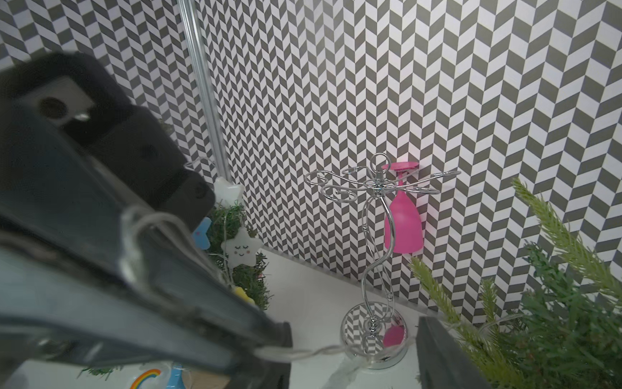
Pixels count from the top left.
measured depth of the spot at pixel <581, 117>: 31.0 centimetres
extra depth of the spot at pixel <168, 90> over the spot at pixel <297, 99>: 19.0 centimetres
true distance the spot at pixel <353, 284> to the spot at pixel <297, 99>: 48.7 centimetres
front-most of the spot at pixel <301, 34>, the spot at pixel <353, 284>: The spot at pixel <301, 34>
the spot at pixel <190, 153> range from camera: 86.9 centimetres
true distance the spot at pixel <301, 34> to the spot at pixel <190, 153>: 56.2 centimetres
